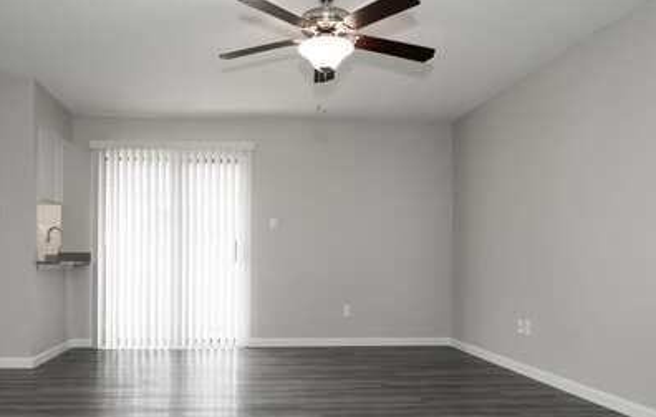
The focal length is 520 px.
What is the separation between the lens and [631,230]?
3619 millimetres

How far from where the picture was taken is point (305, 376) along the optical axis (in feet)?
14.1

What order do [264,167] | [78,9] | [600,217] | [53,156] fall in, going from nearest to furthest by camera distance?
[78,9], [600,217], [53,156], [264,167]

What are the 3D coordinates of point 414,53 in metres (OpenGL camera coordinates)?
(0.48, 0.88, -3.19)

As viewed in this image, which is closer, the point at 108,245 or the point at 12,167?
the point at 12,167

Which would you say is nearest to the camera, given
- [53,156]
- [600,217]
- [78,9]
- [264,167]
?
[78,9]

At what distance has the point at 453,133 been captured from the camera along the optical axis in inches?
255

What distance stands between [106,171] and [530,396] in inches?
184

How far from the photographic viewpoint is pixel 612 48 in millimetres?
3912

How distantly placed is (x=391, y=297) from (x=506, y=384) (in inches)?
80.5

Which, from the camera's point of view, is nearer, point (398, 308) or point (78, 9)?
point (78, 9)

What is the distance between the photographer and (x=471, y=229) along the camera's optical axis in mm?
5875

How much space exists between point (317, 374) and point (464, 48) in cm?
287

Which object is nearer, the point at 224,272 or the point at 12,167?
the point at 12,167

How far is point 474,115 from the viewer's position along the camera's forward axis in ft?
19.5

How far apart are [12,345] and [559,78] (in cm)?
513

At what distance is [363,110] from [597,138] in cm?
243

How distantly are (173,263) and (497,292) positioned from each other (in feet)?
11.2

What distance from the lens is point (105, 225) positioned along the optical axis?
556 centimetres

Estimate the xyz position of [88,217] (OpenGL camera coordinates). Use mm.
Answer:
(-2684, -100, -5518)

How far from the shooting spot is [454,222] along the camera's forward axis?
6.32 metres

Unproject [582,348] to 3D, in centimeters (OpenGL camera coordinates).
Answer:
(183, -104, -399)

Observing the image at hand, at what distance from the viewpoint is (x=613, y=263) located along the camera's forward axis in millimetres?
3753
